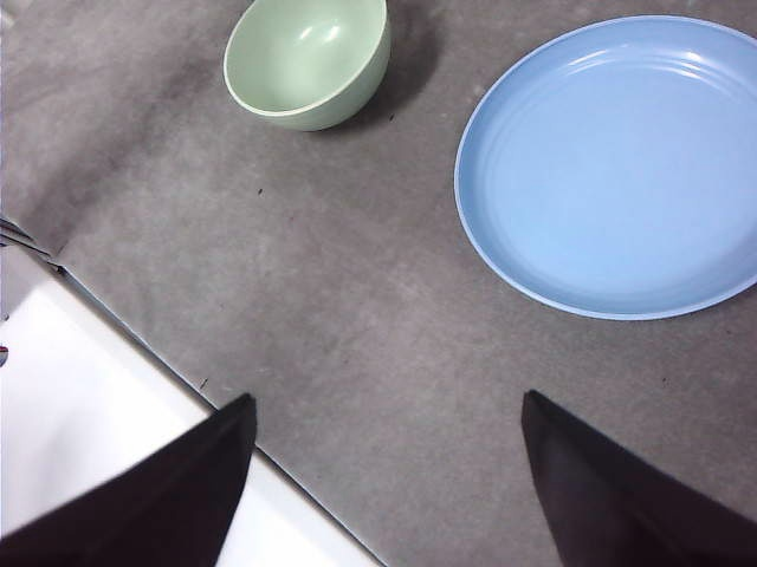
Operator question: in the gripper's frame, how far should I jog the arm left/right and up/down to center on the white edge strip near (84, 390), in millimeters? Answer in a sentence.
Go 244 mm left and 165 mm down.
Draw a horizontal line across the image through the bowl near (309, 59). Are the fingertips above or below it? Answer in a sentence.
In the image, the fingertips are below the bowl near (309, 59).
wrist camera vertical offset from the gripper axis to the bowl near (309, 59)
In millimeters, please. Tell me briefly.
Roughly 84 mm up.
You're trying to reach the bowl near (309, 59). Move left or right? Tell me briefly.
Hmm, left.
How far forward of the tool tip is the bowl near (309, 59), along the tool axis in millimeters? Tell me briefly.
Roughly 399 mm ahead of the tips.
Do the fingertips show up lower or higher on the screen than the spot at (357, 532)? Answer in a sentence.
The fingertips are higher in the photo.
